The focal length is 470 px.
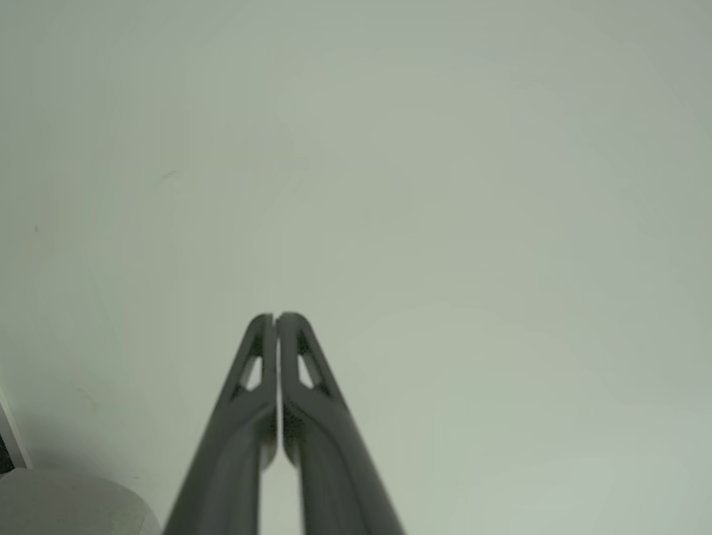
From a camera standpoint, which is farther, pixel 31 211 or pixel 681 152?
pixel 681 152

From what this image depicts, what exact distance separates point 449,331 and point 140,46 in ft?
1.755

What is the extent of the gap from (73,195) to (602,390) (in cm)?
81.5

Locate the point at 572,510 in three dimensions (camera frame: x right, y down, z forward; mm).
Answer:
(403, 456, 925)

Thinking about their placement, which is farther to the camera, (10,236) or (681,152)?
(681,152)

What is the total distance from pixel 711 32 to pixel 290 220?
49.0cm

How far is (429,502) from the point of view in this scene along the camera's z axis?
2.863 ft

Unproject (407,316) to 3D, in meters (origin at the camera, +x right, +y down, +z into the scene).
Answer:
(0.070, 0.069, 0.676)

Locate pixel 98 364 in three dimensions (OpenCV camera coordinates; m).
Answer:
(-0.384, 0.146, 0.642)

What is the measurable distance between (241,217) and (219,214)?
28 mm

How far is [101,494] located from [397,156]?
62.5 centimetres

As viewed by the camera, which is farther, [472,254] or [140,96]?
[472,254]

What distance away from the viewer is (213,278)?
1.983ft

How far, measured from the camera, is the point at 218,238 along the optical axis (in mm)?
580

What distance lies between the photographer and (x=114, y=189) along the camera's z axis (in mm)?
529

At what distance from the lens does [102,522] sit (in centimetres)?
57.5

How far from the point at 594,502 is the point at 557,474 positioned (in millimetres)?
126

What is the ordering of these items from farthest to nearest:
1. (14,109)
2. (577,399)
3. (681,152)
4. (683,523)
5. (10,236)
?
1. (683,523)
2. (577,399)
3. (681,152)
4. (10,236)
5. (14,109)

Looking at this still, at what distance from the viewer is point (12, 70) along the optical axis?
0.452 meters

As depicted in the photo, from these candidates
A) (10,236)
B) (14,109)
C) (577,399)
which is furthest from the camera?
(577,399)

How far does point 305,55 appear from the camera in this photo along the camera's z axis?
501 millimetres

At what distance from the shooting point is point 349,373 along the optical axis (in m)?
0.709

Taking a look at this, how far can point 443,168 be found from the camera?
23.02 inches
